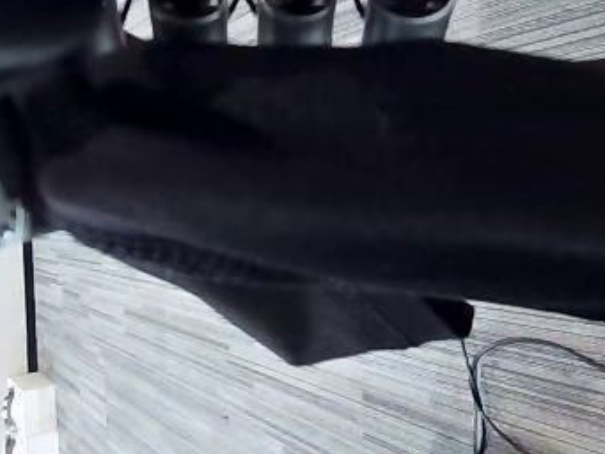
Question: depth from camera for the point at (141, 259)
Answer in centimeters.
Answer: 9.7

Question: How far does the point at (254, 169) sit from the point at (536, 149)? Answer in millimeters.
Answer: 42

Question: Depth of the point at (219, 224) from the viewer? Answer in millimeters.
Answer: 84

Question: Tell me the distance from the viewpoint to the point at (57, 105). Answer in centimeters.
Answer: 8.2

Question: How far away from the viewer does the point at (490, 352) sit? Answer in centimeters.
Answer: 77.9

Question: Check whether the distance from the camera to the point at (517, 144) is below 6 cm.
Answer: No.

